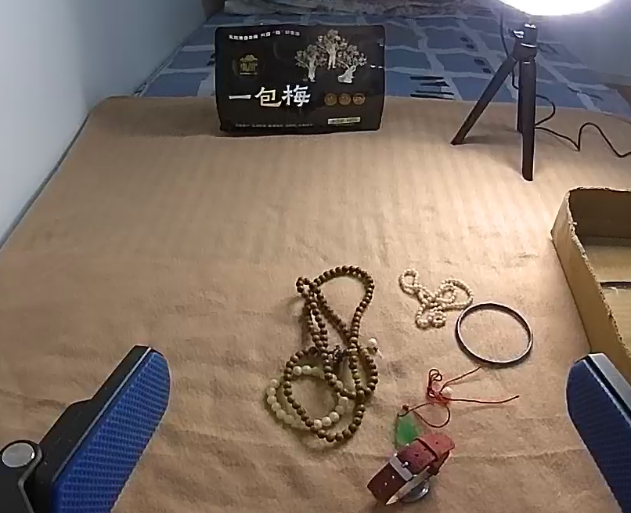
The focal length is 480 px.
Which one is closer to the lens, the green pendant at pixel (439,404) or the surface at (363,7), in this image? green pendant at pixel (439,404)
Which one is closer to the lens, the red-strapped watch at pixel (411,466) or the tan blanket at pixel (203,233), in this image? red-strapped watch
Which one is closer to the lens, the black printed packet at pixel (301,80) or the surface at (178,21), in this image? black printed packet at pixel (301,80)
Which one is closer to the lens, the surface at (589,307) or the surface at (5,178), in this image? surface at (589,307)
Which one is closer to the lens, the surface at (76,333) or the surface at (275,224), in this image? surface at (76,333)
